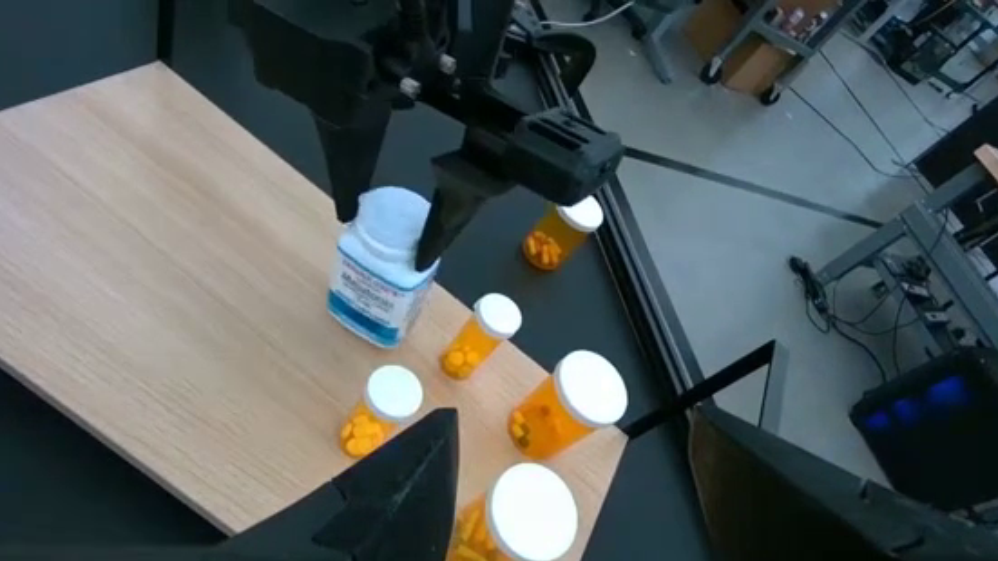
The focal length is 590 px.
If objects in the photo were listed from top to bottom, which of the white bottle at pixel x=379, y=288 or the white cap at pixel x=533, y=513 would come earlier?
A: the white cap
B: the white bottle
B
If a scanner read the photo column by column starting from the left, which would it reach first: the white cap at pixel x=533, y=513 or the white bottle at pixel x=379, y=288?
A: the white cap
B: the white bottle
B
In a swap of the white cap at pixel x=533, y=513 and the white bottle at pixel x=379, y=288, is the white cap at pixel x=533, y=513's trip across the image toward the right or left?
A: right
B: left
B
